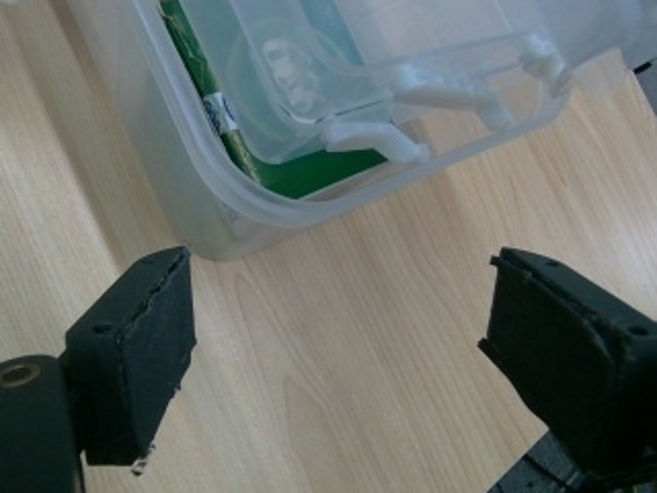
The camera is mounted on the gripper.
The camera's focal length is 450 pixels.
Input: which one closer to camera, the point at (520, 270) or the point at (233, 148)? Answer in a sentence.
Output: The point at (520, 270) is nearer the lens.
Input: camera distance: the point at (1, 118) less than the point at (130, 315)?
Output: No
Input: How far is the point at (319, 46) from where the picture was taken? Give it in centimeters. Tell me briefly.
Output: Maybe 18.2 centimetres.
Input: When you look at this photo, can you tell me which of the two, the point at (372, 257) or the point at (600, 459), is positioned farther away from the camera that took it? Answer in a sentence.
Output: The point at (372, 257) is the more distant one.
